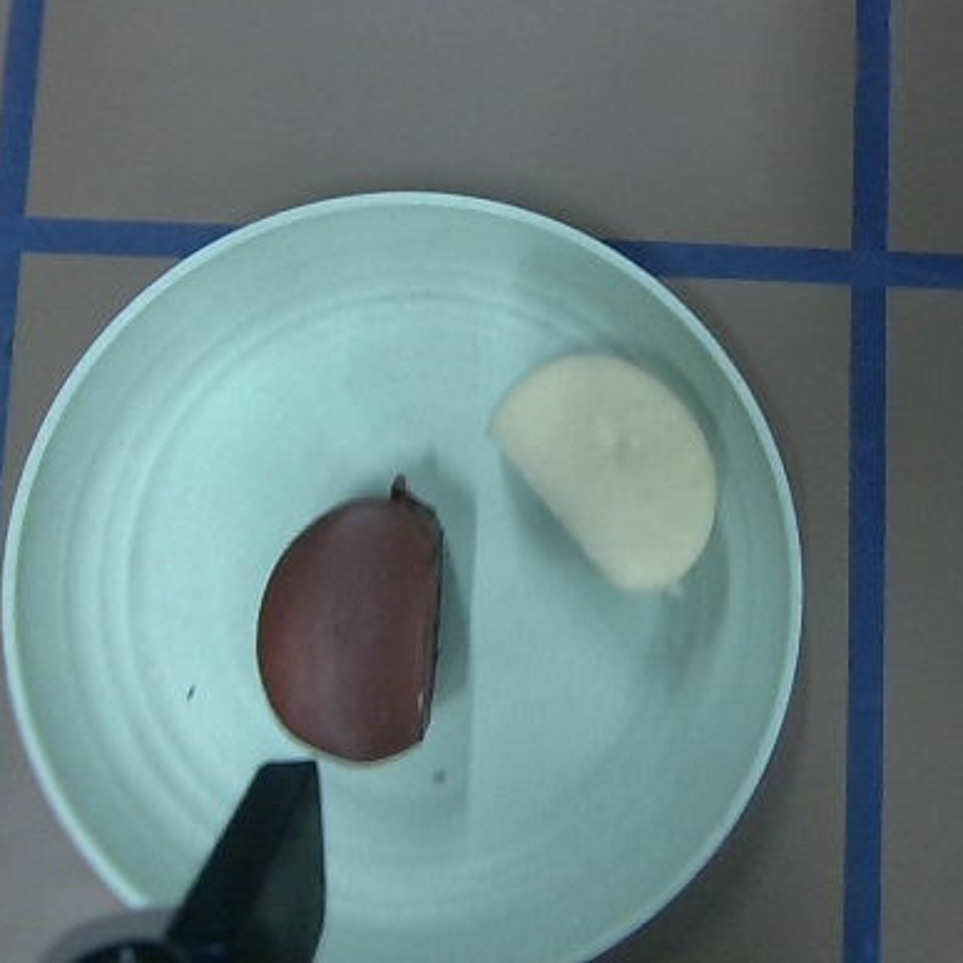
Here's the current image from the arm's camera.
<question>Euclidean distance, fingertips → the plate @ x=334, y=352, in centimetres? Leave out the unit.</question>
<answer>18.1</answer>
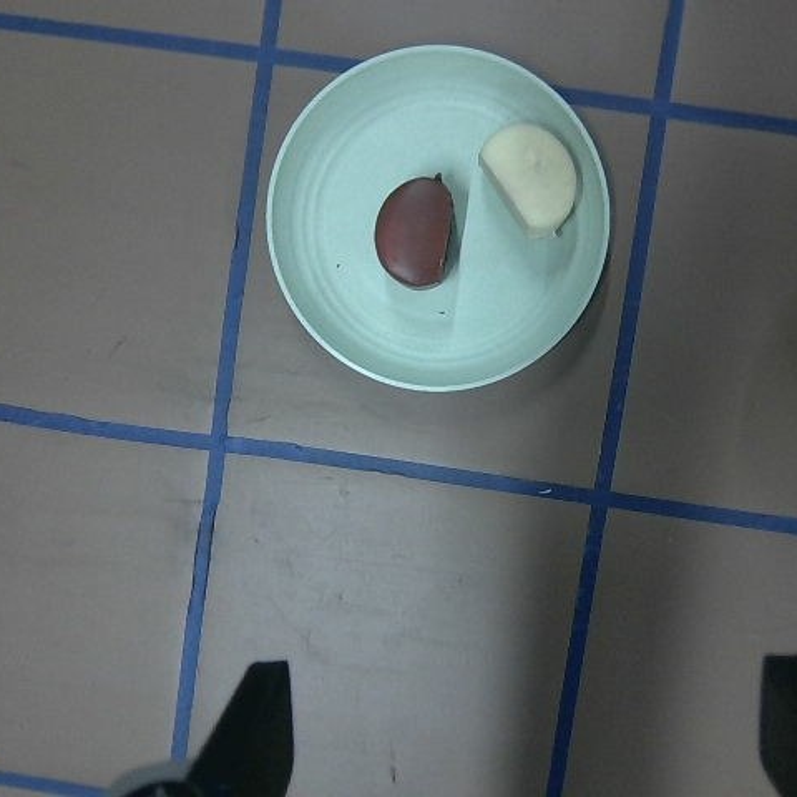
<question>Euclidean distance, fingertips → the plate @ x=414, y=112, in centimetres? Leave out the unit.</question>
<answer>38.2</answer>
